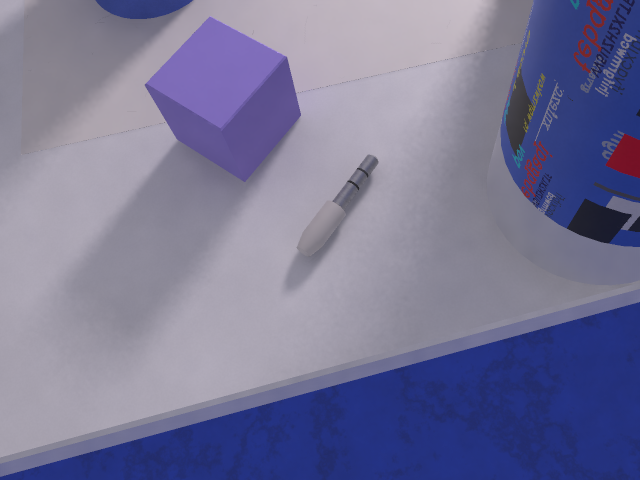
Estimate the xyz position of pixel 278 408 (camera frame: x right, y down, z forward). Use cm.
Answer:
(-7.5, 30.5, 111.0)

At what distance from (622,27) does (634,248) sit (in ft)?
0.326

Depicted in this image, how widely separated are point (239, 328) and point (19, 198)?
0.430 feet

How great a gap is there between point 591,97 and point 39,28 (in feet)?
0.984

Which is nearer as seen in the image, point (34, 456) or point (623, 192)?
point (623, 192)

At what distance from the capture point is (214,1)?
1.092 feet

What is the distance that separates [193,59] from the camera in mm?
262

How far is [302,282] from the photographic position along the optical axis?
10.34 inches

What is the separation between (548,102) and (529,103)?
0.042 feet

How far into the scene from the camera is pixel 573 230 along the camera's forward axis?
21.5 cm

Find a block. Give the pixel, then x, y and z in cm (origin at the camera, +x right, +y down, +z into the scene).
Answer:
[226, 97], at (-3.8, -5.8, 25.2)

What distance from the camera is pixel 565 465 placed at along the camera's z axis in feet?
3.344

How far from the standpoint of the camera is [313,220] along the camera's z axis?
0.263m

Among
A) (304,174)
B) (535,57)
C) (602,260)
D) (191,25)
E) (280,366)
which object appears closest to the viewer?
(535,57)

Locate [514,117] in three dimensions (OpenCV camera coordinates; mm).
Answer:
(66, -42, 209)

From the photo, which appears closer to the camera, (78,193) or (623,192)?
(623,192)

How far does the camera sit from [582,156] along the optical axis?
0.592 ft

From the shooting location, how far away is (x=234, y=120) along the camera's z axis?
250 millimetres
